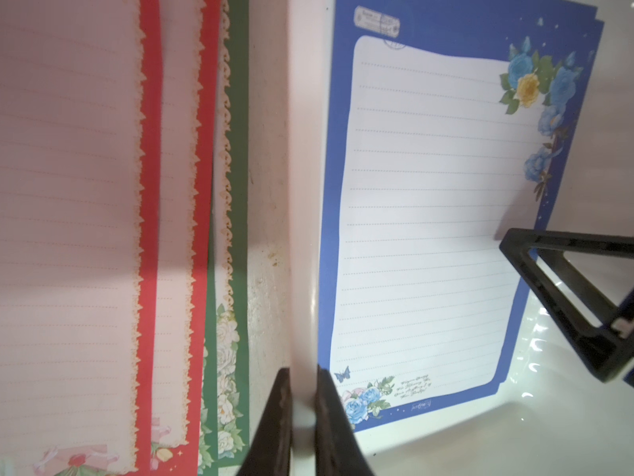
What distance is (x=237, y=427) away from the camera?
157 millimetres

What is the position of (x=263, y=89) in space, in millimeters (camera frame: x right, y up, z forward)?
(-25, 63, 118)

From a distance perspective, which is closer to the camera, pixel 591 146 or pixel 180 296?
pixel 180 296

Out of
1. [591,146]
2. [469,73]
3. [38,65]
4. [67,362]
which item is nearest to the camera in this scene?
[38,65]

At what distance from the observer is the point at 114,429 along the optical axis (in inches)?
5.34

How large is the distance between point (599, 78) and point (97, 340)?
326 mm

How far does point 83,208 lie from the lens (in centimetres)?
10.6

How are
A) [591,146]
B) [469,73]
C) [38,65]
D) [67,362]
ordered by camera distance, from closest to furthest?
[38,65] < [67,362] < [469,73] < [591,146]

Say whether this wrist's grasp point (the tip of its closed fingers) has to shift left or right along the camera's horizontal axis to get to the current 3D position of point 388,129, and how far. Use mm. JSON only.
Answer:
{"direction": "right", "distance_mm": 44}

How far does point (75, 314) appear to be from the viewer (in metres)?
0.12

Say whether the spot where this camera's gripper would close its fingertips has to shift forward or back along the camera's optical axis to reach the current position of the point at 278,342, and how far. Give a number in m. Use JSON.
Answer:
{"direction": "forward", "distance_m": 0.061}

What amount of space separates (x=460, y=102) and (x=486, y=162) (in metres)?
0.04

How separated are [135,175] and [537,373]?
1.080 ft

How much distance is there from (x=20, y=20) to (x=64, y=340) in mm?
121

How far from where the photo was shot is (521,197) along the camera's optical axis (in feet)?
0.62

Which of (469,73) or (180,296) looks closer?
(180,296)

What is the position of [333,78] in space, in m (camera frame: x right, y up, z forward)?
(0.007, 0.071, 0.127)

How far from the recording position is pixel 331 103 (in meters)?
0.13

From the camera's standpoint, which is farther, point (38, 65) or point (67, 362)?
point (67, 362)

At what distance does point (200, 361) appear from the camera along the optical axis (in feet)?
0.46

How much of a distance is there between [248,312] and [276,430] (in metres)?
0.08

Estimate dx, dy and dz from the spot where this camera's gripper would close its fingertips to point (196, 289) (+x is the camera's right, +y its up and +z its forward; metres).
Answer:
(-0.055, 0.025, 0.034)

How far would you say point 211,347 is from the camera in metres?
0.14

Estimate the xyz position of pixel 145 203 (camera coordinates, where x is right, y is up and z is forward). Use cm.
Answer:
(-7.7, 1.4, 11.3)

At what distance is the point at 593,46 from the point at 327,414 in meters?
0.25

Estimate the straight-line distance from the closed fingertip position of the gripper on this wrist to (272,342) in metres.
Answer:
0.06

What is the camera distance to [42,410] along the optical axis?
0.12 metres
